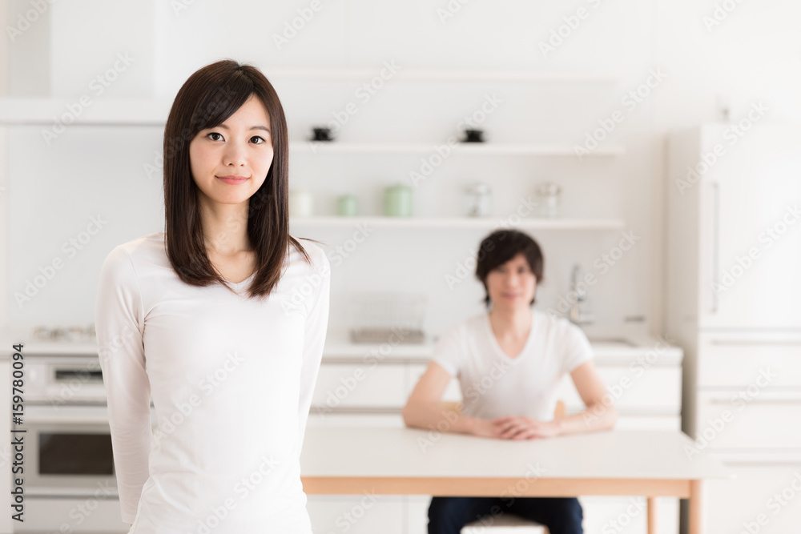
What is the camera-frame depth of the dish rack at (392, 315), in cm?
351.0
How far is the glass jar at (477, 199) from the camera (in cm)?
352.0
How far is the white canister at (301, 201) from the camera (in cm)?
342.0
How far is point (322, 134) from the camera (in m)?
3.41
